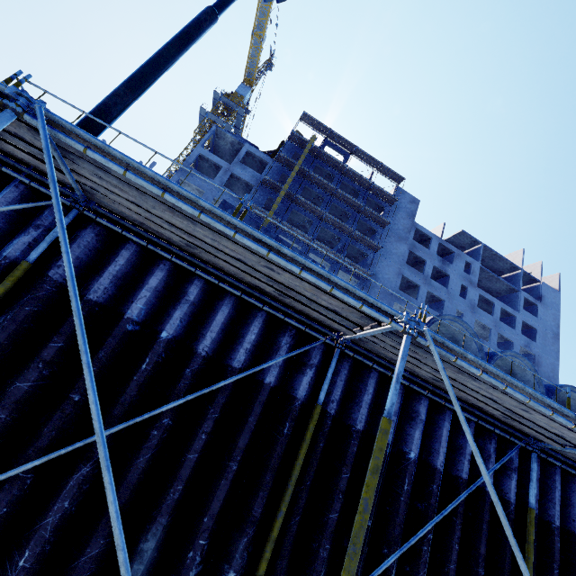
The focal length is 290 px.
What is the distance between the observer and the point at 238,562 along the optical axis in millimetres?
3285

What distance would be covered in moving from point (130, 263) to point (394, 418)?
444 cm

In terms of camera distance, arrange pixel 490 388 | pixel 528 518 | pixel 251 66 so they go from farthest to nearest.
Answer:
1. pixel 251 66
2. pixel 528 518
3. pixel 490 388

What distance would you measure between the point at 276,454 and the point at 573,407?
304 inches

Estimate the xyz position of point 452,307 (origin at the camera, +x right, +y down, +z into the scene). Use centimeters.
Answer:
(2135, 252, 3744)

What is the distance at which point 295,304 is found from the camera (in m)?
3.91

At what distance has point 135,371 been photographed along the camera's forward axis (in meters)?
3.52

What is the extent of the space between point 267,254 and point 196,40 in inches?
263

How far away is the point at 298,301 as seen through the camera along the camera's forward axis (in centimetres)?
382

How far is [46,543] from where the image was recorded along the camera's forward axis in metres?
2.85

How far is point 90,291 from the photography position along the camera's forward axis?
3.58 meters

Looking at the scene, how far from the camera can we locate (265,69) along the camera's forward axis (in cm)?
5634

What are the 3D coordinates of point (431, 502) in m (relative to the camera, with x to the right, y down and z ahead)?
(2.10, 3.14, 4.21)

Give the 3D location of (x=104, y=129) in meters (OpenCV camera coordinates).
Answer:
(-3.29, -2.85, 5.17)

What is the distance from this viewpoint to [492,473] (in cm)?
468

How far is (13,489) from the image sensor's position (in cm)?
287

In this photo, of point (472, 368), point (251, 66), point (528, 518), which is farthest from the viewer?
point (251, 66)

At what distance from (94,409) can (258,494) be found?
257 centimetres

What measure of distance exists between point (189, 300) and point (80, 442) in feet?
6.30

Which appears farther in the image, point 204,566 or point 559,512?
point 559,512

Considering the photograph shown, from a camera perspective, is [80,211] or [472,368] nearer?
[472,368]

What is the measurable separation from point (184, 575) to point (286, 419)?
74.2 inches
